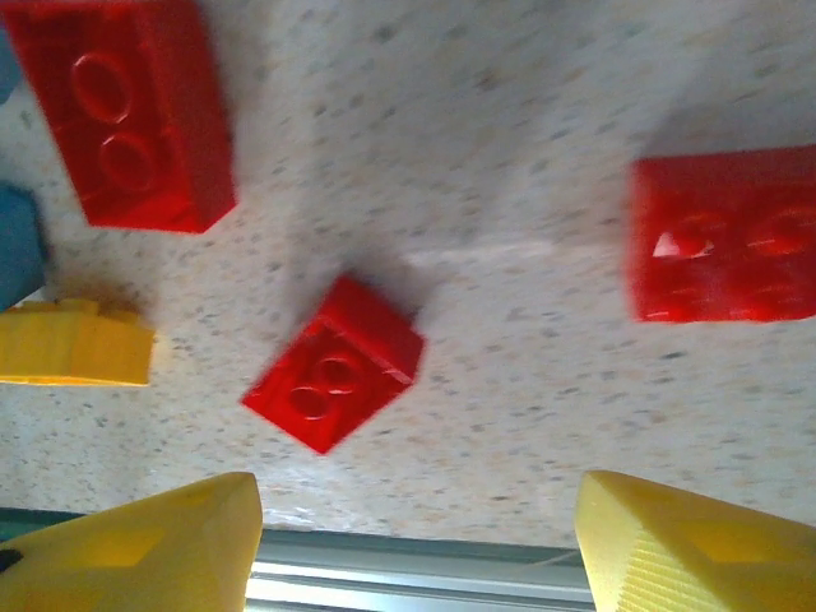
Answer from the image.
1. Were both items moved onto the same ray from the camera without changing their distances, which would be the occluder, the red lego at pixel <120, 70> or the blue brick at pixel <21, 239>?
the red lego
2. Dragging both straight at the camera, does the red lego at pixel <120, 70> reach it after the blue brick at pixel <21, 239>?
no
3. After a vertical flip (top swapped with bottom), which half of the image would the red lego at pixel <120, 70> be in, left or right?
left
